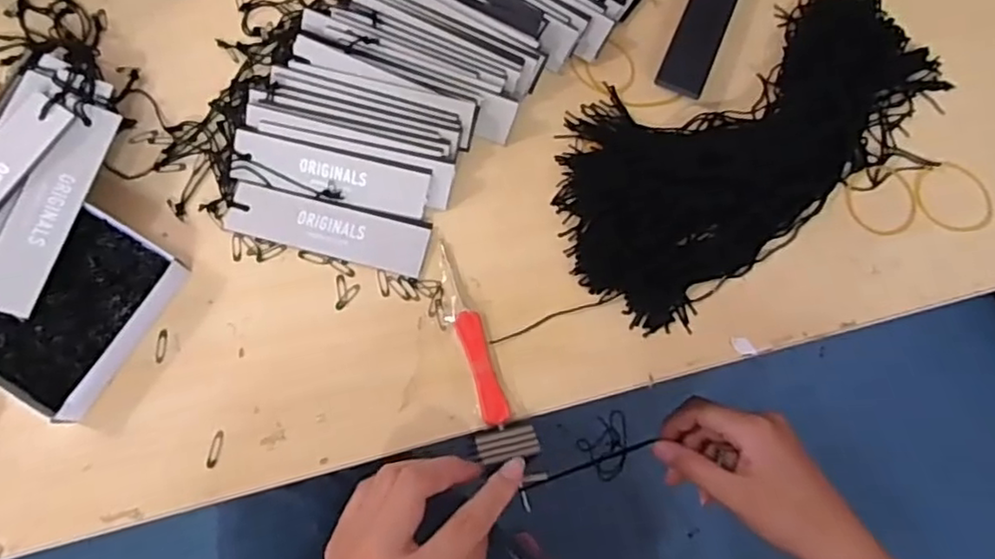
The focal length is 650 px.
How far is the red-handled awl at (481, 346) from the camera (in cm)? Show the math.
Edge pixels: (441, 242), (502, 427)
Actual size ~ 11.6 cm
Size in pixels = sqrt((502 - 441)**2 + (427 - 242)**2) = 195 px
Distance = focal length * actual size / size in pixels = 650 * 11.6 / 195 = 38.7 cm
